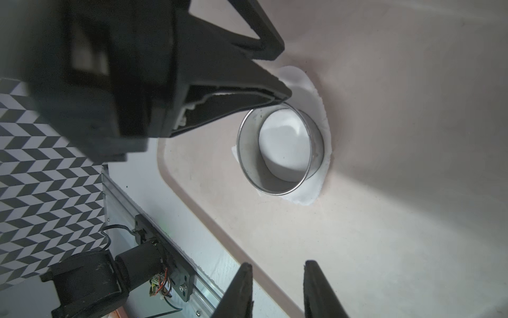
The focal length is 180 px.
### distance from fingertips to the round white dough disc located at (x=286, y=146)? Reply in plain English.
Straight-line range from the fingertips to the round white dough disc located at (x=286, y=146): 9.5 centimetres.

